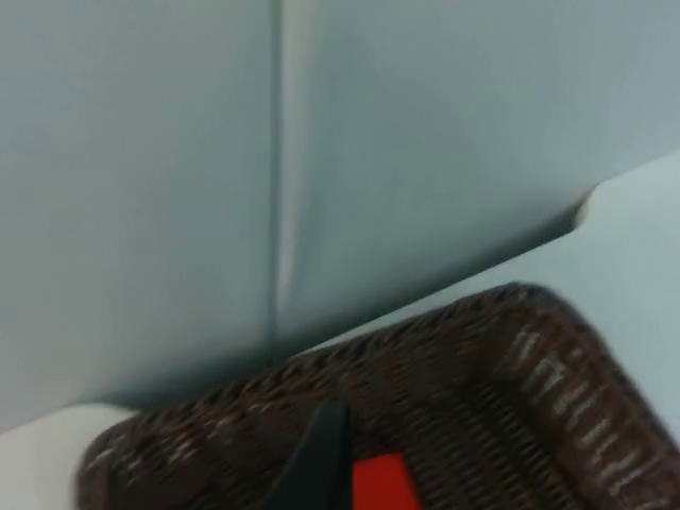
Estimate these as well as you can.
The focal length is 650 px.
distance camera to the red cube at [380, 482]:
31.8cm
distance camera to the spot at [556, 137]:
43.0cm
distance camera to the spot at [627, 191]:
53.2cm
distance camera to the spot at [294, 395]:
34.8cm
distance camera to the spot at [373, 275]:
45.4cm
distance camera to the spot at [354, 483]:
31.7cm
